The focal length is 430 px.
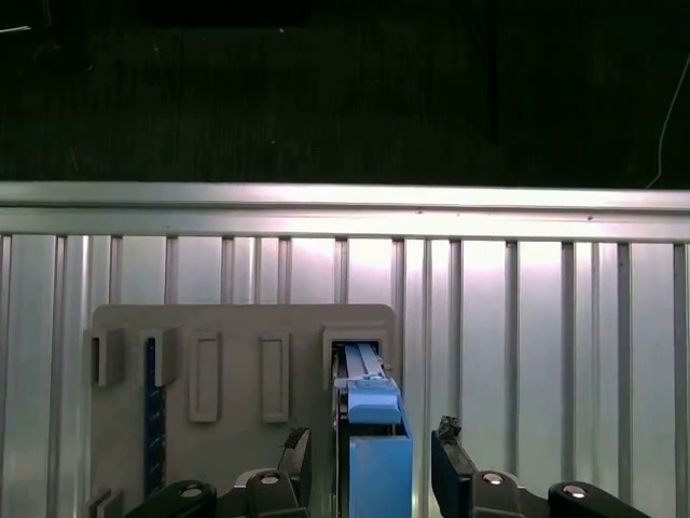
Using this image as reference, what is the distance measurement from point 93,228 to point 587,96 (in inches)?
48.25

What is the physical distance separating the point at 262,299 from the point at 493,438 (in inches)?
7.34

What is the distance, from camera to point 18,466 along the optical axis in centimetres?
29.1

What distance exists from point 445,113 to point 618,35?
0.518 m

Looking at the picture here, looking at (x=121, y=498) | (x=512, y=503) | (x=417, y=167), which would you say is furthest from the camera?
(x=417, y=167)

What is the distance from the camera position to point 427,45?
3.651ft

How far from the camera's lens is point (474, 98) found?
1.107 m

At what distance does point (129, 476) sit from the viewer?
0.284 m

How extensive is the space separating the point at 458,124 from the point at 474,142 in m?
0.063

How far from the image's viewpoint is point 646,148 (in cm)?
111.1

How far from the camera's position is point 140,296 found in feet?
0.965

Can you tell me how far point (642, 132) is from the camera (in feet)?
3.651

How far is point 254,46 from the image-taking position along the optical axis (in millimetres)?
1113

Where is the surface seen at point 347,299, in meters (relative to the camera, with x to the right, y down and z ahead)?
(0.002, 0.025, 0.295)

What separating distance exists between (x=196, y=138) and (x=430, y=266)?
0.978 metres

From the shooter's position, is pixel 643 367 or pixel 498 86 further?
pixel 498 86

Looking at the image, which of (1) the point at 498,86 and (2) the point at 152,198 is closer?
(2) the point at 152,198

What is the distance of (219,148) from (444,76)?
2.024 feet

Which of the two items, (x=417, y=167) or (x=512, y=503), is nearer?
(x=512, y=503)

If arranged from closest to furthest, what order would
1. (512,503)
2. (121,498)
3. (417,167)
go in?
1. (512,503)
2. (121,498)
3. (417,167)

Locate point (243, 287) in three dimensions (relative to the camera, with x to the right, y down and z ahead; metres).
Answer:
(-0.071, 0.016, 0.295)

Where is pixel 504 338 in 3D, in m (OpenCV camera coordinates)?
(0.110, 0.052, 0.296)

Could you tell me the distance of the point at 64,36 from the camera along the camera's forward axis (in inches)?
43.80
